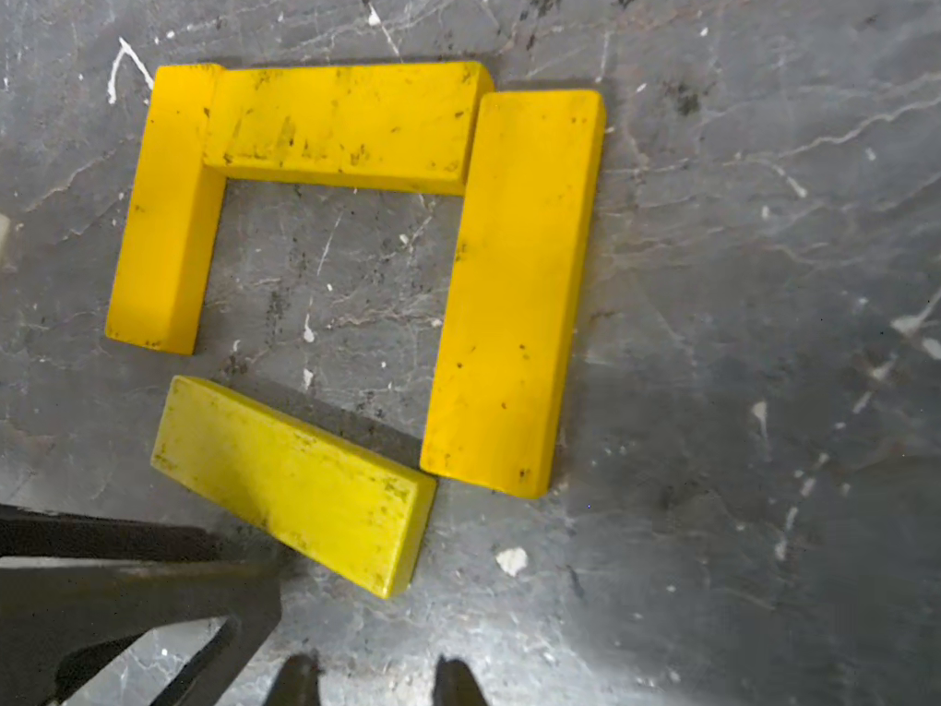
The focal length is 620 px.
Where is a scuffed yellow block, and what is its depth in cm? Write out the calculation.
Position in the image: (326, 125)
Endpoints: (345, 186), (353, 66)
Apparent size = √((353 − 345)² + (186 − 66)²) = 120 px
True size ≈ 3.2 cm
Depth = focal length × true size / apparent size = 620 × 3.2 / 120 = 16.5 cm
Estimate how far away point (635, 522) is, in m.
0.14
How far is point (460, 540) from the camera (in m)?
0.16
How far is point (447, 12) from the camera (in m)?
0.18
